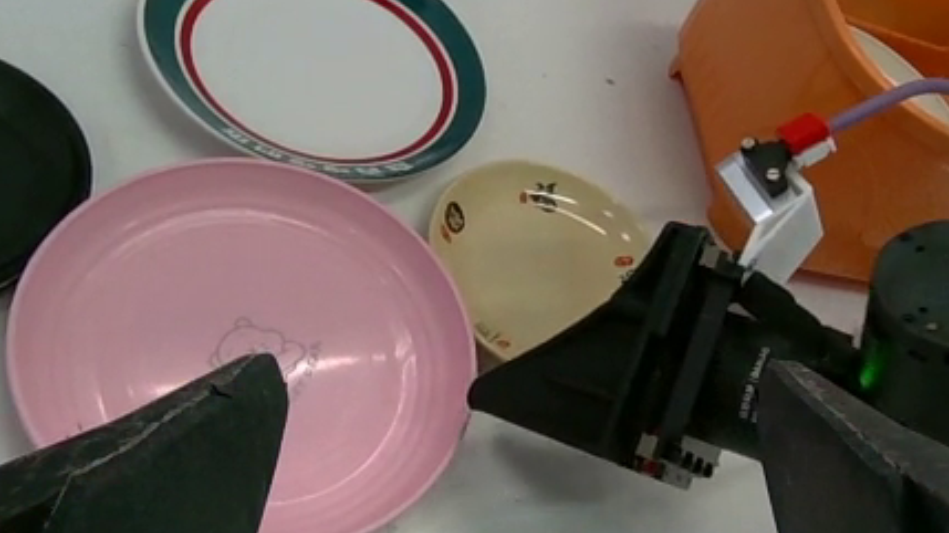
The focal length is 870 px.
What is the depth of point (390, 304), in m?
0.453
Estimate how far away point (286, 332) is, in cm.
41.9
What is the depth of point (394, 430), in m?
0.417
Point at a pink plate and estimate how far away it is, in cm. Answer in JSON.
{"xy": [197, 266], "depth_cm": 41.9}
